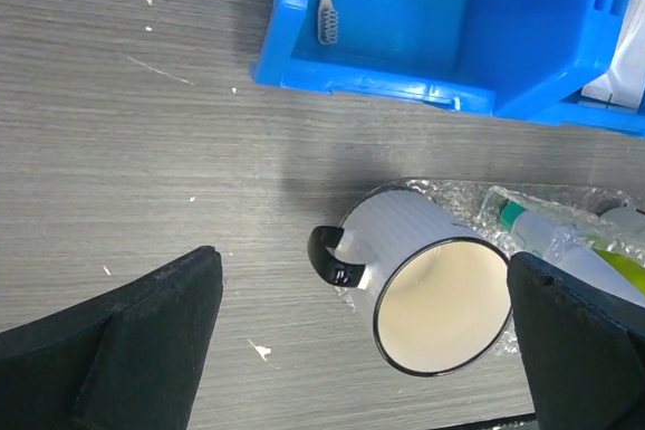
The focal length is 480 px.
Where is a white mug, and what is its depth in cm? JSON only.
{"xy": [408, 289], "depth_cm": 36.0}
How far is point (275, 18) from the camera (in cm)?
18.8
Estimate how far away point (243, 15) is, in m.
0.278
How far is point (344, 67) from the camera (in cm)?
25.4
